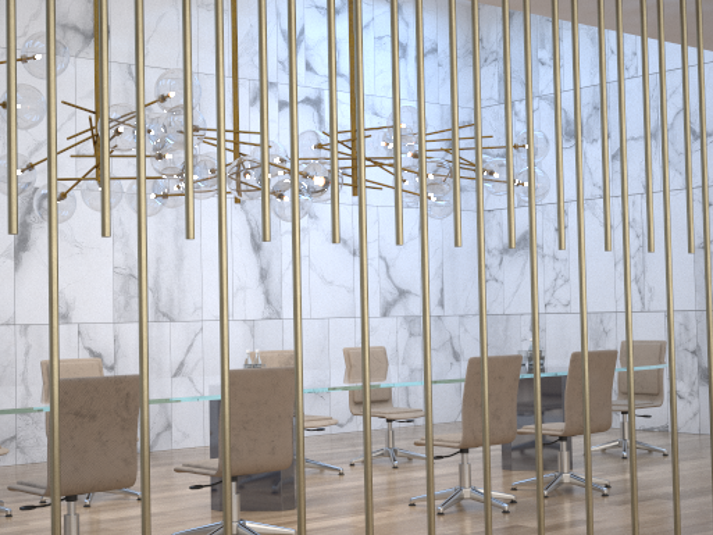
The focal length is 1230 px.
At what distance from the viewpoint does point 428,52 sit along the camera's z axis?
1451 centimetres

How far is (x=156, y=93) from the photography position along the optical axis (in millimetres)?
7319

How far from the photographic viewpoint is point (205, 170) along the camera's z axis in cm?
756

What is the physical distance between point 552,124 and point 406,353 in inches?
122

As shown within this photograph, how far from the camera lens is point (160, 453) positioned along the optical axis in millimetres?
11666

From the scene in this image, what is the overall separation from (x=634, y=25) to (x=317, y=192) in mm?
3137

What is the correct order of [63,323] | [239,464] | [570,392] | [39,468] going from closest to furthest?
[239,464] < [570,392] < [39,468] < [63,323]

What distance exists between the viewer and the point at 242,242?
41.5 feet

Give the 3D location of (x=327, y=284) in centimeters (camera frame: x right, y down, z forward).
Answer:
(-32, 18, 1336)

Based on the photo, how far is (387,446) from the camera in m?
10.6

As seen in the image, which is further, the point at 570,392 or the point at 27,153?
the point at 27,153

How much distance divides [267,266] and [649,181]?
871cm

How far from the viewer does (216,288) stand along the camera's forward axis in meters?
12.4

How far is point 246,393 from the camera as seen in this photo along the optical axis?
665cm

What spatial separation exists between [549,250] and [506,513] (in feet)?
21.7

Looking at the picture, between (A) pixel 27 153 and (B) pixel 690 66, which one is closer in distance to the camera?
(A) pixel 27 153

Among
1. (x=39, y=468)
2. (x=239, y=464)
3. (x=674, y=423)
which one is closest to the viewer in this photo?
(x=674, y=423)

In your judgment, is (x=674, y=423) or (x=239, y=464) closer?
(x=674, y=423)

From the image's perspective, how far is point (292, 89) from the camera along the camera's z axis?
3348 mm

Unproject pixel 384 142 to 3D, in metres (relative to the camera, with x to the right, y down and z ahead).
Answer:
(0.21, -0.96, 9.45)

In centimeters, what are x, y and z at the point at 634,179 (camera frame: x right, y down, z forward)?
(296, -93, 1320)

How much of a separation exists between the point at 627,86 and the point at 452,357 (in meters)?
3.71

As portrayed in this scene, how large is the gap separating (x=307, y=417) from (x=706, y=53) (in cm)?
582
